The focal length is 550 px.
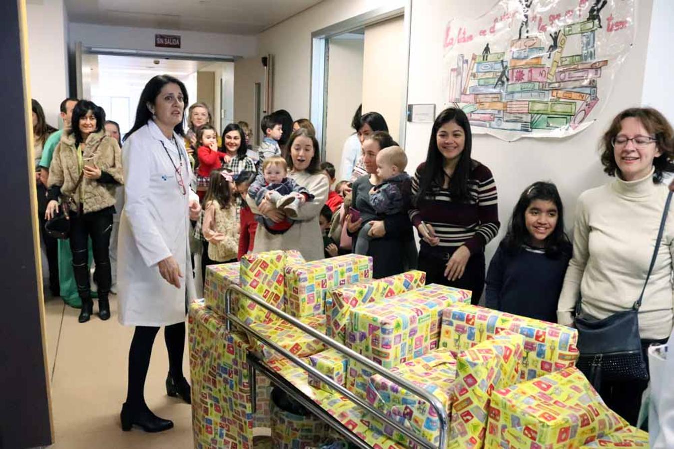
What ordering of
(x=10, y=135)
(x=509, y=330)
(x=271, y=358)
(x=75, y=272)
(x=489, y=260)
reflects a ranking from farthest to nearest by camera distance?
1. (x=75, y=272)
2. (x=489, y=260)
3. (x=10, y=135)
4. (x=271, y=358)
5. (x=509, y=330)

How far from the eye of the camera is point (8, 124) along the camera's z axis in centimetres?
201

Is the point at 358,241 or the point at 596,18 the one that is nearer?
the point at 596,18

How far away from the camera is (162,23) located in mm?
6719

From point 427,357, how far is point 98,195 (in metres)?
3.07

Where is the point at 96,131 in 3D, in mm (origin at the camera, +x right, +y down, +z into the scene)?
(-1669, -642, 3803)

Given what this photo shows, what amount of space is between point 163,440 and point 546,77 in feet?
7.89

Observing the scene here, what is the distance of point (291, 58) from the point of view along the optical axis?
6.05 meters

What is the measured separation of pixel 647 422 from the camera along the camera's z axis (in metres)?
1.22

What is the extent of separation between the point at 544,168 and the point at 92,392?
2.53m

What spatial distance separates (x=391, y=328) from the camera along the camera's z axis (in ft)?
4.05

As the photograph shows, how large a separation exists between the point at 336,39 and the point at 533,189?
3631 millimetres

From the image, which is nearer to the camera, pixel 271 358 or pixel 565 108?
pixel 271 358

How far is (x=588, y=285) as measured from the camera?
196 centimetres

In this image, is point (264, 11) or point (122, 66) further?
point (122, 66)

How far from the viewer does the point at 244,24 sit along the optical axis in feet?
21.6

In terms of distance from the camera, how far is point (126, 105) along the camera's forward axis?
21.5 meters

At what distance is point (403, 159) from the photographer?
270cm

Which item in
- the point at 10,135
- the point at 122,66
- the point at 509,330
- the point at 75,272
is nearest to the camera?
the point at 509,330

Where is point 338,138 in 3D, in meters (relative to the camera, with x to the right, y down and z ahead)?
(0.02, -0.87, 5.52)

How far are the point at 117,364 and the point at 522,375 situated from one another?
2.61 metres

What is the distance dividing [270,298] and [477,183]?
1124 mm

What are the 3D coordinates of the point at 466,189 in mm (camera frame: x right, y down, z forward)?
(553, -150, 2338)
